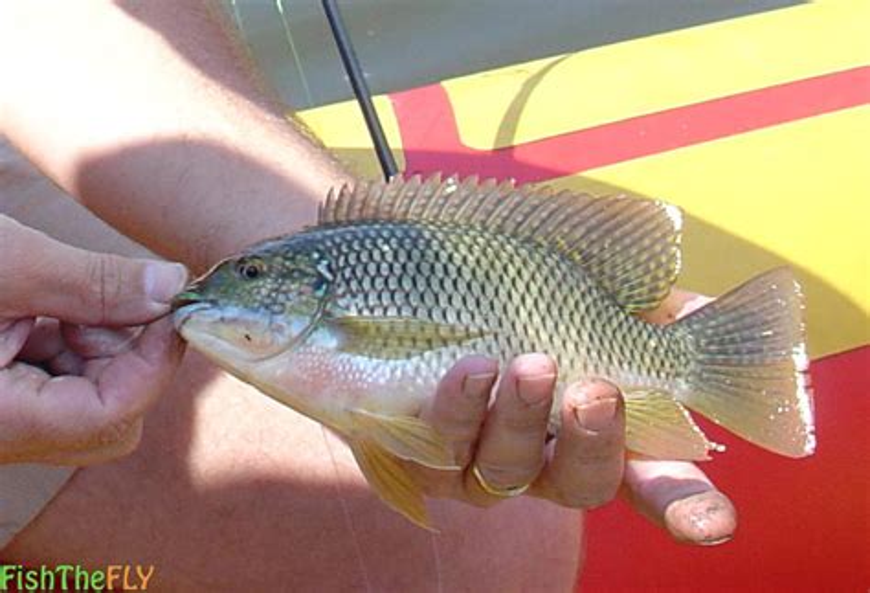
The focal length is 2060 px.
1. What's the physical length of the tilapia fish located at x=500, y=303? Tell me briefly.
The longest side of the tilapia fish located at x=500, y=303 is approximately 205 mm.
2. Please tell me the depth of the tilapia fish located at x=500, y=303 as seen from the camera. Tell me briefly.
The tilapia fish located at x=500, y=303 has a depth from the camera of 670 mm.
